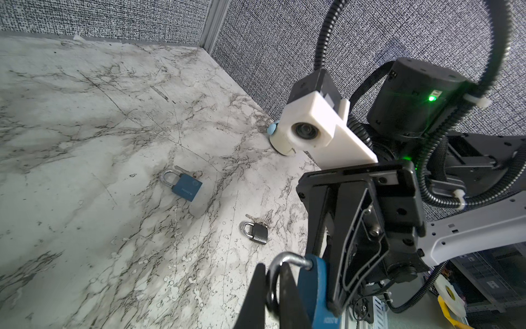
Which way should I jog the tool to line it up with the black padlock @ (x=258, y=235), left or right?
left
Tell me the gap between the fingertips and the blue padlock @ (x=187, y=186). [m]
The gap is 0.249 metres.
